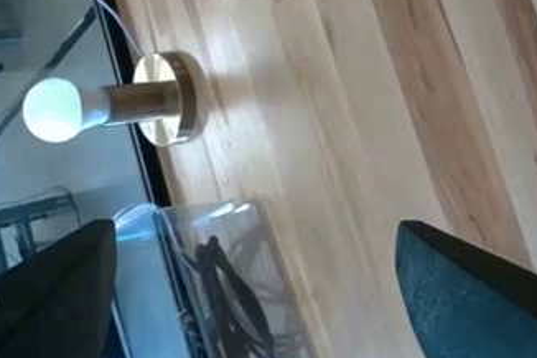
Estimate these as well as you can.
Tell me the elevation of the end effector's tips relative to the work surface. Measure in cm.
23.4 cm
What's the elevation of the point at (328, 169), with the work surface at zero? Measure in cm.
0.0 cm
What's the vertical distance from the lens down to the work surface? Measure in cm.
30.1 cm
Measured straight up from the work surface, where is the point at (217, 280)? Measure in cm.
5.9 cm
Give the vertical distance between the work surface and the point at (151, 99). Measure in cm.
3.3 cm
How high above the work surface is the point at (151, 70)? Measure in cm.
1.6 cm
